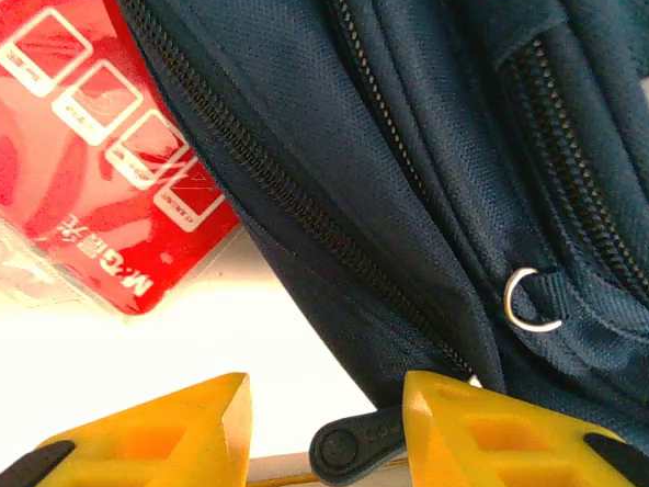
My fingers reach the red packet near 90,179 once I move 0.063 m to the left, 0.035 m up and 0.039 m forward.
